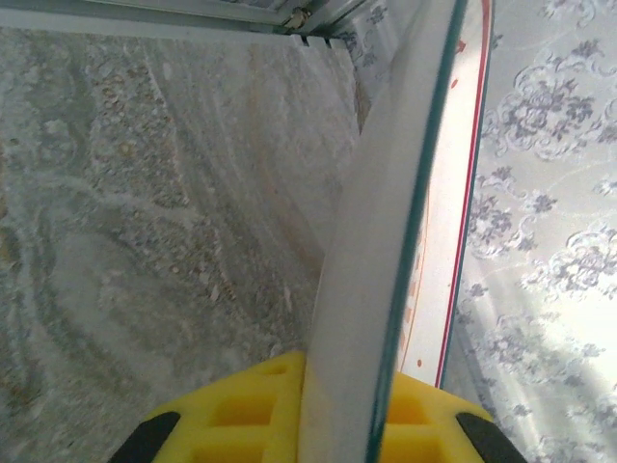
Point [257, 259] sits 166mm from the camera.
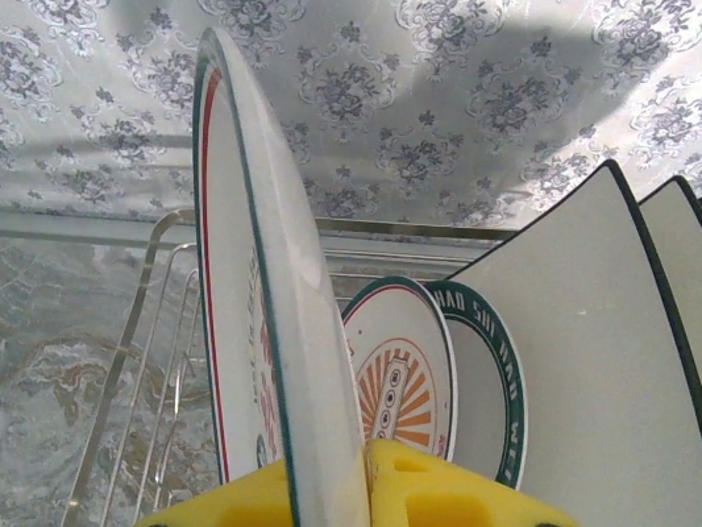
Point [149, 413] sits 400mm from the camera.
